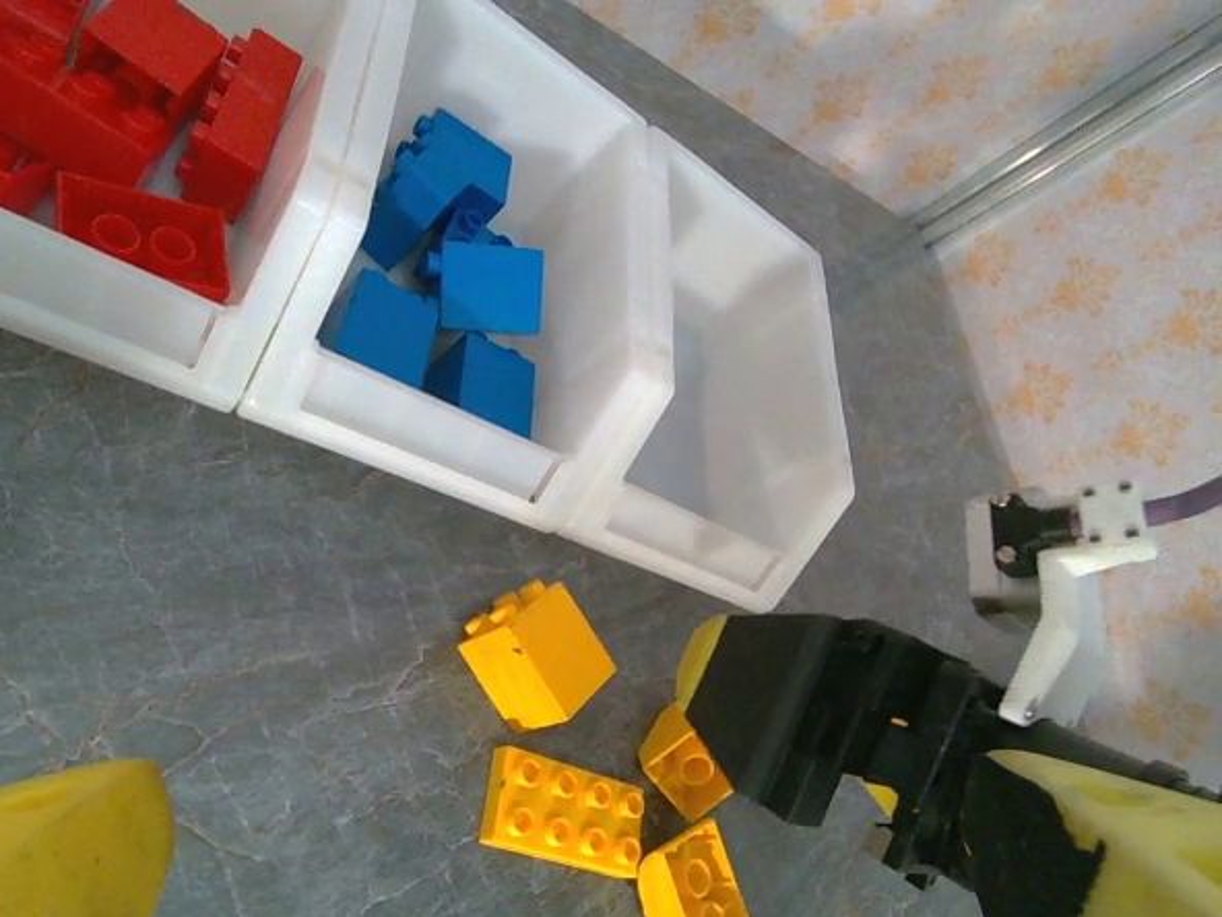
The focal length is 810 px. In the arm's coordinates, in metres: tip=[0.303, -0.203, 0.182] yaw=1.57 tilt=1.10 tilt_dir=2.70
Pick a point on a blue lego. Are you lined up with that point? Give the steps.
Blue lego: pixel (481, 376)
Where the gripper would land, going straight down: (150, 869)
Offset right in the image ≈ 0.069 m
Offset up in the image ≈ 0.166 m
Image right, in the arm's axes = (cos(yaw), sin(yaw)) = (cos(1.57), sin(1.57)) = (0.001, 1.000)
Image up, in the arm's axes = (-sin(yaw), cos(yaw)) = (-1.000, 0.001)
Move = offset right × image right + offset up × image up = 0.069 × (0.001, 1.000) + 0.166 × (-1.000, 0.001) = (-0.166, 0.069) m
Goal = tip + move = (0.303, -0.203) + (-0.166, 0.069) = (0.137, -0.134) m
Length of the move = √((-0.166)² + 0.069²) = 0.180 m
Lined up (within 0.02 m)? 0.180 ≥ 0.02, so no
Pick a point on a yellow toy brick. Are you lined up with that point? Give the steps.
Yellow toy brick: pixel (550, 810)
Where the gripper would land, going straight down: (150, 869)
Offset right in the image ≈ 0.124 m
Offset up in the image ≈ 0.023 m
Image right, in the arm's axes = (cos(yaw), sin(yaw)) = (cos(1.57), sin(1.57)) = (0.001, 1.000)
Image up, in the arm's axes = (-sin(yaw), cos(yaw)) = (-1.000, 0.001)
Move = offset right × image right + offset up × image up = 0.124 × (0.001, 1.000) + 0.023 × (-1.000, 0.001) = (-0.023, 0.124) m
Goal = tip + move = (0.303, -0.203) + (-0.023, 0.124) = (0.280, -0.079) m
Length of the move = √((-0.023)² + 0.124²) = 0.126 m
Lined up (within 0.02 m)? 0.126 ≥ 0.02, so no
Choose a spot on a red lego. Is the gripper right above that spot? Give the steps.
Red lego: pixel (174, 238)
Where the gripper would land, going straight down: (150, 869)
Offset right in the image ≈ -0.039 m (measured parallel to the ground, though from here the point appears right of the landing spot)
Offset up in the image ≈ 0.177 m
Image right, in the arm's axes = (cos(yaw), sin(yaw)) = (cos(1.57), sin(1.57)) = (0.001, 1.000)
Image up, in the arm's axes = (-sin(yaw), cos(yaw)) = (-1.000, 0.001)
Move = offset right × image right + offset up × image up = -0.039 × (0.001, 1.000) + 0.177 × (-1.000, 0.001) = (-0.177, -0.039) m
Goal = tip + move = (0.303, -0.203) + (-0.177, -0.039) = (0.126, -0.242) m
Length of the move = √((-0.177)² + (-0.039)²) = 0.181 m
Lined up (within 0.02 m)? 0.181 ≥ 0.02, so no
